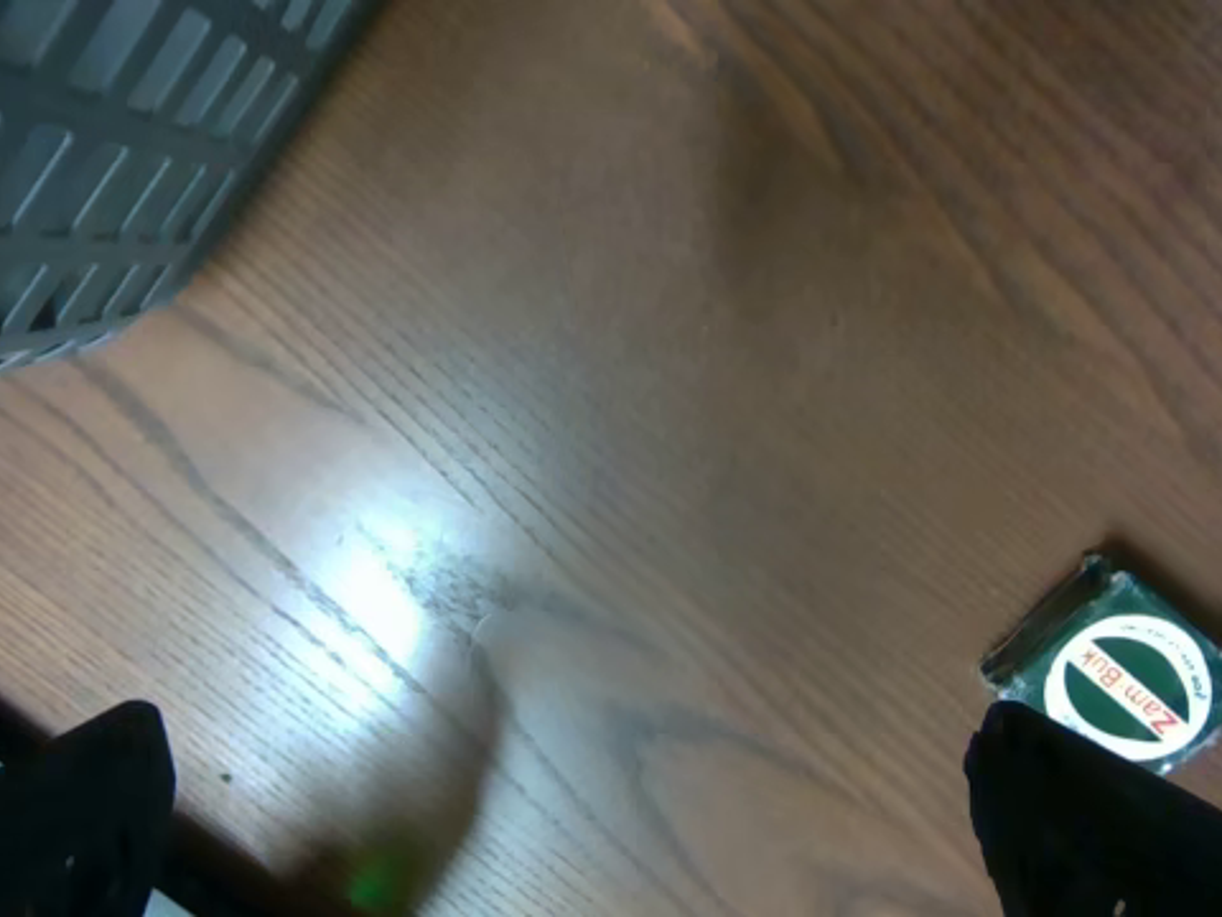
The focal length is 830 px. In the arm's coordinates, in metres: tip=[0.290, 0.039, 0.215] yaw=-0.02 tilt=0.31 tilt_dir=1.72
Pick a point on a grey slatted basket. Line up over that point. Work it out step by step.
Grey slatted basket: at (8, 151)
Going straight down, the gripper lands at: (590, 460)
Offset right in the picture ≈ -0.116 m
Offset up in the picture ≈ 0.084 m
Picture right, in the arm's axes = (cos(yaw), sin(yaw)) = (cos(-0.02), sin(-0.02)) = (1.000, -0.020)
Picture up, in the arm's axes = (-sin(yaw), cos(yaw)) = (0.020, 1.000)
Move = offset right × picture right + offset up × picture up = -0.116 × (1.000, -0.020) + 0.084 × (0.020, 1.000) = (-0.114, 0.086) m
Target = tip + move = (0.290, 0.039) + (-0.114, 0.086) = (0.176, 0.125) m
Distance to move = √((-0.114)² + 0.086²) = 0.143 m
Lined up to begin with (within 0.02 m)? 0.143 ≥ 0.02, so no
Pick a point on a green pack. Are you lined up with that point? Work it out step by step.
Green pack: at (1106, 661)
Going straight down, the gripper lands at: (590, 460)
Offset right in the picture ≈ 0.185 m
Offset up in the picture ≈ -0.065 m
Picture right, in the arm's axes = (cos(yaw), sin(yaw)) = (cos(-0.02), sin(-0.02)) = (1.000, -0.020)
Picture up, in the arm's axes = (-sin(yaw), cos(yaw)) = (0.020, 1.000)
Move = offset right × picture right + offset up × picture up = 0.185 × (1.000, -0.020) + (-0.065) × (0.020, 1.000) = (0.184, -0.069) m
Target = tip + move = (0.290, 0.039) + (0.184, -0.069) = (0.474, -0.030) m
Distance to move = √(0.184² + (-0.069)²) = 0.197 m
Lined up (within 0.02 m)? 0.197 ≥ 0.02, so no
